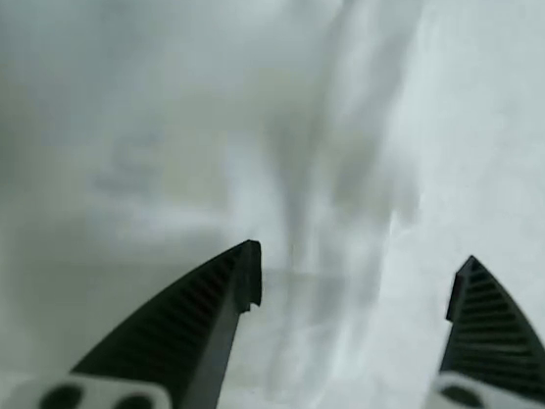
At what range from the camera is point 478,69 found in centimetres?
13.0

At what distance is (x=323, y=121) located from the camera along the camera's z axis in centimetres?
14.0

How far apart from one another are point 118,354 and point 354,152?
3.63 inches

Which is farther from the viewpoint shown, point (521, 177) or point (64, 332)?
point (64, 332)

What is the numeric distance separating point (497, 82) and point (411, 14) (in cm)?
3.3

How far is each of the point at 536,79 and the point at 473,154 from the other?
27 millimetres

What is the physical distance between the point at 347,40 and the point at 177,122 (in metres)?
0.06

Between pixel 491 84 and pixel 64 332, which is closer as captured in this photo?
pixel 491 84

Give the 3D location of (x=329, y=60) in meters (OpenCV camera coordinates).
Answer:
(0.017, -0.043, 0.131)

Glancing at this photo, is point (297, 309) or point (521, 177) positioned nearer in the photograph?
point (521, 177)

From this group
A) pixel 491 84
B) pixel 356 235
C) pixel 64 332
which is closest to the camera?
pixel 491 84

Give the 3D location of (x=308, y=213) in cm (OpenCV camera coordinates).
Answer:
(1.3, 0.3, 15.6)

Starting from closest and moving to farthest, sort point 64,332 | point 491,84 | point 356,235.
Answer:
point 491,84, point 356,235, point 64,332

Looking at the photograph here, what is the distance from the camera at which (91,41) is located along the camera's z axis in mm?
135

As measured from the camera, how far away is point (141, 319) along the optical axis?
3.87 inches

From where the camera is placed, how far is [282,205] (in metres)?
0.15

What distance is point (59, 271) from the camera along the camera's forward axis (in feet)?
0.59

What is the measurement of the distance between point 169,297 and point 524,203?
11.8 cm

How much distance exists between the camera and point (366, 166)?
14.6cm

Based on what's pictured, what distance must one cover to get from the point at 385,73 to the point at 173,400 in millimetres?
104

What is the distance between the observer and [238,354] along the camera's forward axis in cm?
19.1

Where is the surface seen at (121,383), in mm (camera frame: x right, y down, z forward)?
(-26, 31, 78)

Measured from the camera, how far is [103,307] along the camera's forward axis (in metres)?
0.18
